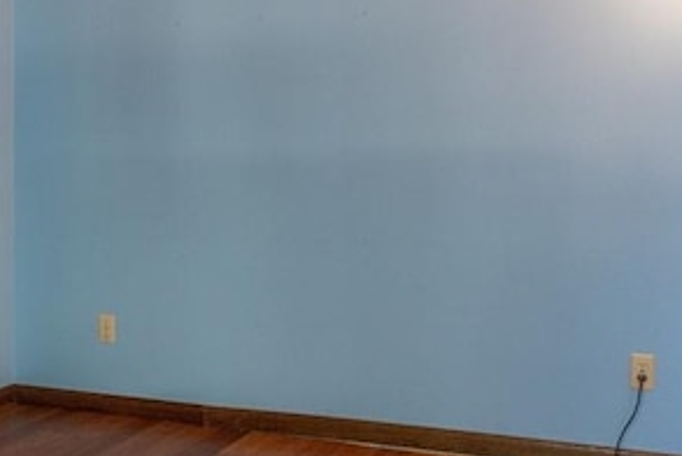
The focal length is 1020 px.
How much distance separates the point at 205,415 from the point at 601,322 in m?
1.51

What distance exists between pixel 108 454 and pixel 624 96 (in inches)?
83.0

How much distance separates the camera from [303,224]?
3832 mm

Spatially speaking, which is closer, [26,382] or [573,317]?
[573,317]

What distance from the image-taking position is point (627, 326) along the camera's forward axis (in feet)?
11.5

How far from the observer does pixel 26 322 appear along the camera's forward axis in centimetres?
419

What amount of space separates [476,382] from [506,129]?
884 mm

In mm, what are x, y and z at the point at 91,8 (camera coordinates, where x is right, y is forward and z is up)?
(-1017, 4101, 903)

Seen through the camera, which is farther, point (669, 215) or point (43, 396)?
point (43, 396)

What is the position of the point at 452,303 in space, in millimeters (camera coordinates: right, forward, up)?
(384, 3671, -268)

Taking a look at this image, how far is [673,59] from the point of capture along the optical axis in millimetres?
3452

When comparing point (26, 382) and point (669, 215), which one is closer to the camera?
point (669, 215)

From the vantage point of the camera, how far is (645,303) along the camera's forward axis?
3495 millimetres

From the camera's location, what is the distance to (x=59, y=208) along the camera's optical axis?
4148 mm

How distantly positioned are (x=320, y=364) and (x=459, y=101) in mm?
1079

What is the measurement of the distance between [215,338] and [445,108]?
4.06 feet

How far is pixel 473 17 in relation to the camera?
3641 mm

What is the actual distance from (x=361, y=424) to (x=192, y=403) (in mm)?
700

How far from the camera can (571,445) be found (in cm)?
356

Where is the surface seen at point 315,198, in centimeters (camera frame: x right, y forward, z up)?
(-10, 381, 11)

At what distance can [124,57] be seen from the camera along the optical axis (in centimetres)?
405
